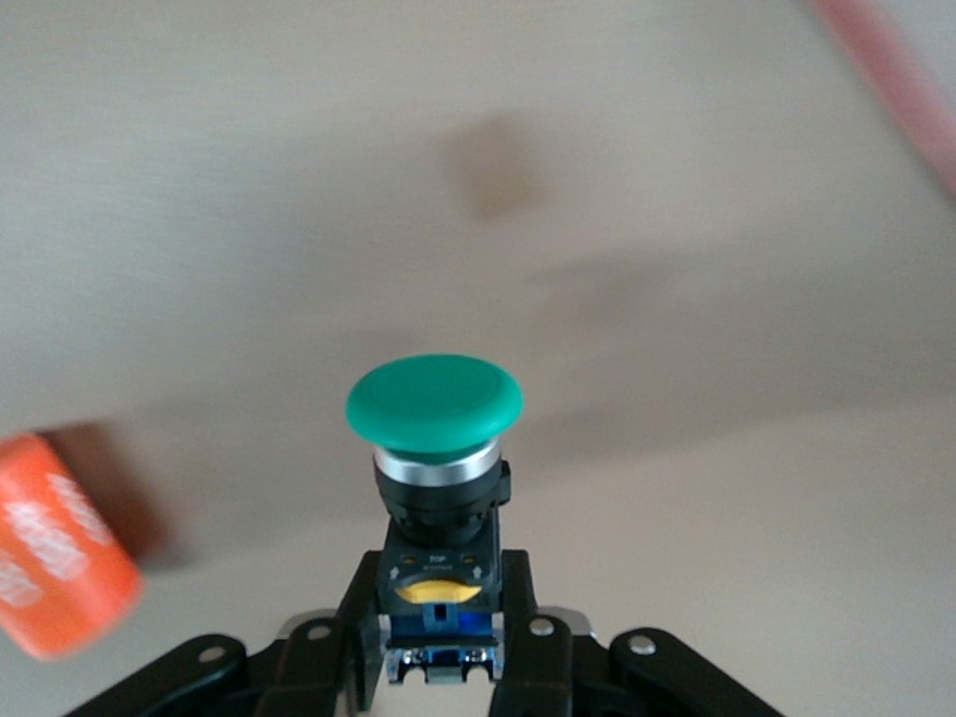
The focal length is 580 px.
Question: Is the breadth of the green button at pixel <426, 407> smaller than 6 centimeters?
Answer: yes

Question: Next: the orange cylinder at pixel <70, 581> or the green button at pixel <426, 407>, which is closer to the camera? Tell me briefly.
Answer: The green button is closer.

